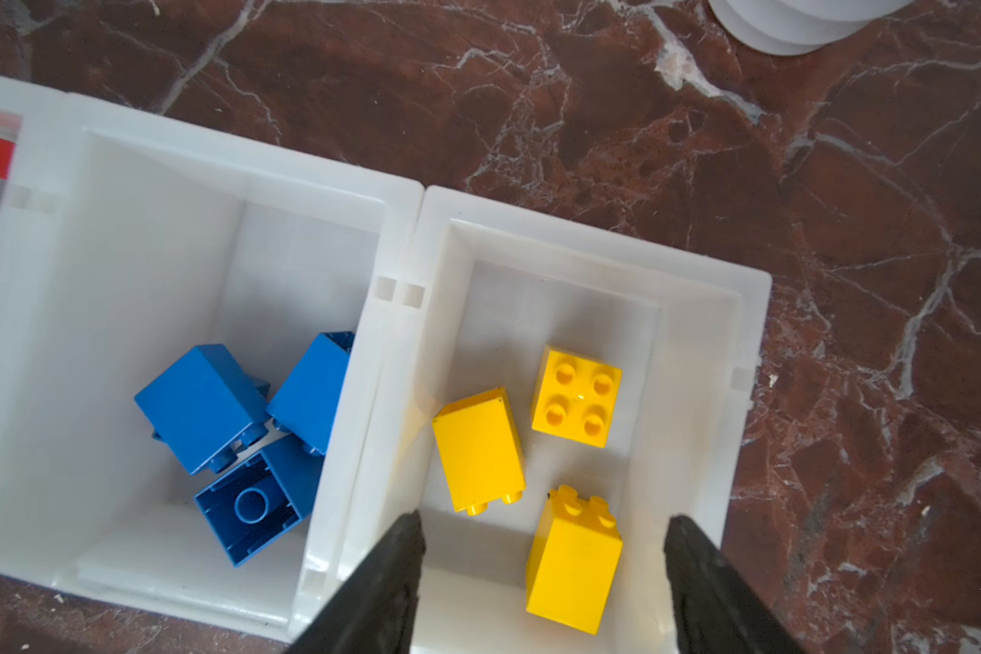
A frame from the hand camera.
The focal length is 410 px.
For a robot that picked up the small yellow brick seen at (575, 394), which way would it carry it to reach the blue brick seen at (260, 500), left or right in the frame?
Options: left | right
left

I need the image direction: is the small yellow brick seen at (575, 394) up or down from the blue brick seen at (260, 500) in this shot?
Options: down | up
up

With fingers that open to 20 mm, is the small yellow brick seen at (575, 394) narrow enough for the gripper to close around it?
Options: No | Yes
No

